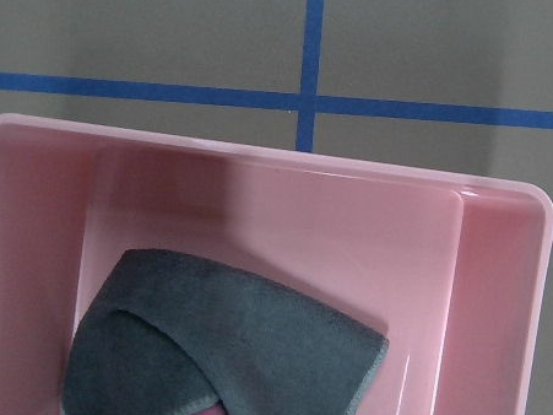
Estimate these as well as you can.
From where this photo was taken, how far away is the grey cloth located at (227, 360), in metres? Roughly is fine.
About 0.32 m.
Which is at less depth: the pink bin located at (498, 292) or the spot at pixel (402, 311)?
The pink bin located at (498, 292).
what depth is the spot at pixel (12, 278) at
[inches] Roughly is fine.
About 11 in.
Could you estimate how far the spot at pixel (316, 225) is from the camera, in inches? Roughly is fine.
About 13 in.
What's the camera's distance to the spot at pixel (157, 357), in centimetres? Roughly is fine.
About 32 cm.
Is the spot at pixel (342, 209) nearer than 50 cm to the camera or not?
Yep.
